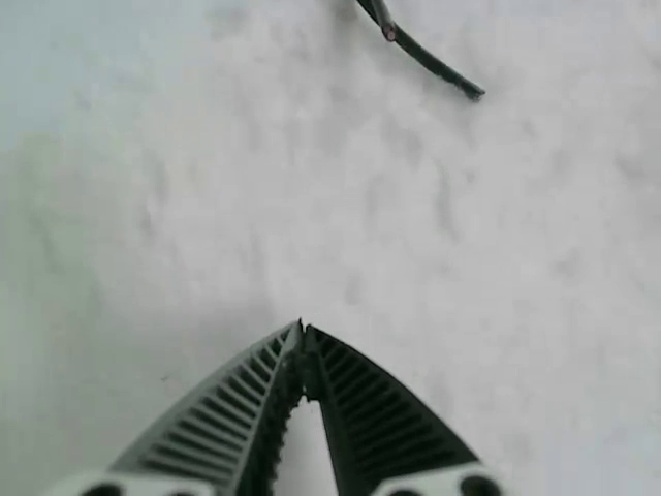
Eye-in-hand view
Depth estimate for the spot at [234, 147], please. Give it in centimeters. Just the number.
16.0
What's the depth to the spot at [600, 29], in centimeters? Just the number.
14.7
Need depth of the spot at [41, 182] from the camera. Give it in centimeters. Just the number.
16.8
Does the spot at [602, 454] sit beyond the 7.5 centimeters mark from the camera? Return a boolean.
True
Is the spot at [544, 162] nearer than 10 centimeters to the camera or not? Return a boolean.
False
